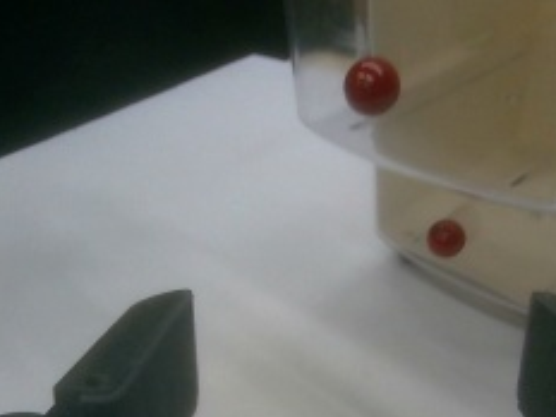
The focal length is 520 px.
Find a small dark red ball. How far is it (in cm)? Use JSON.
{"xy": [372, 77], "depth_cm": 15.6}
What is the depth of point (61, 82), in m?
0.68
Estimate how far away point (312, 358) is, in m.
0.26
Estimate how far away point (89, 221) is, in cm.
38.9
